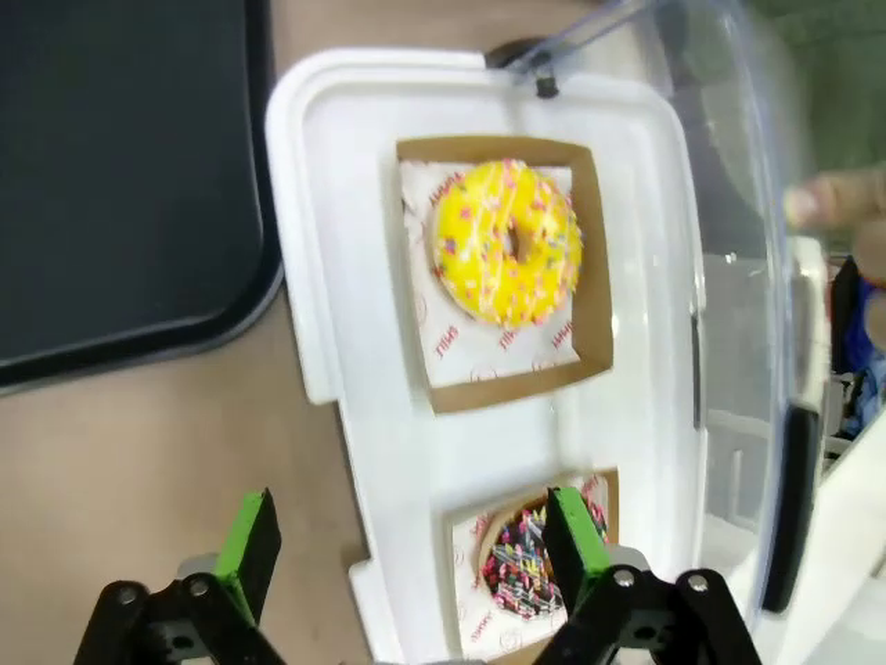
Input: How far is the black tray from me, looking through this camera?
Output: 0.22 m.
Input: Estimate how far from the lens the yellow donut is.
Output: 0.26 m.
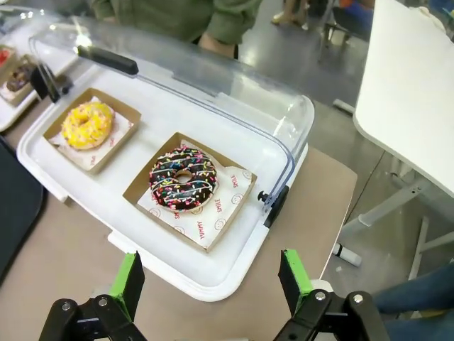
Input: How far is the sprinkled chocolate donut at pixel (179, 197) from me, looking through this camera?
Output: 0.33 m.
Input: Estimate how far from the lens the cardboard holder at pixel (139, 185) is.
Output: 0.35 m.
